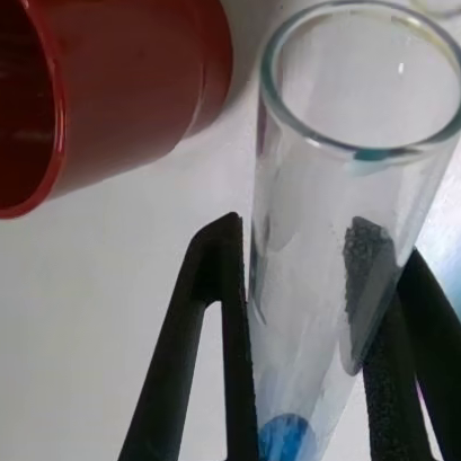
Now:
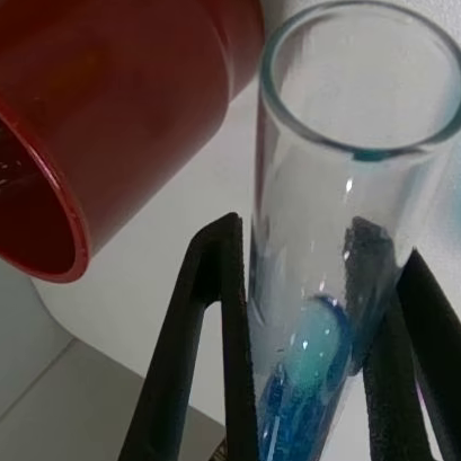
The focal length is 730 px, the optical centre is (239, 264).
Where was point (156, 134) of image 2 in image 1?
[136, 110]
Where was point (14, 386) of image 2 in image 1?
out of view
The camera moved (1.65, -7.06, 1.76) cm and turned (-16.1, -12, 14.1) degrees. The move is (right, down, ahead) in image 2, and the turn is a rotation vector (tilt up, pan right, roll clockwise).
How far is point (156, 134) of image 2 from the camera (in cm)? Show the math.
Same point in image 1: (136, 110)
Lens distortion: small
Without the rotation = (136, 110) rotated by (16.1, 12, -14.1) degrees = (222, -104)
Disparity in y = -104 - 134 = -238 px
Pixels from centre = -104 - 264 = -368 px
Depth = (focal length * move down - pixels from centre * move ahead) / disparity = (730 * (-7.06) - (-368) * 1.76) / (-238) = (-5153.8 - (-647.68)) / (-238) = -4506.12 / (-238) = 18.9 cm
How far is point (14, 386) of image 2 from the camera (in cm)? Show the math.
Same point in image 1: out of view, so can't triangulate
Depth: about 55.5 cm
